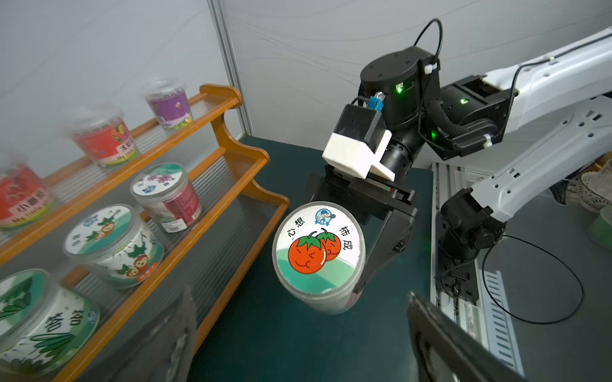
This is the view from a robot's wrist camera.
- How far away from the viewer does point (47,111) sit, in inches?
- 16.1 in
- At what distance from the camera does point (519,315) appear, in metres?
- 0.386 m
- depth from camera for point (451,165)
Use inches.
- 26.8 in
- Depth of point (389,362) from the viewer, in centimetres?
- 35.6 cm
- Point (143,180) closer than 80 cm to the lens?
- yes
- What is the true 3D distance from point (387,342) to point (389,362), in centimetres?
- 2.6 cm
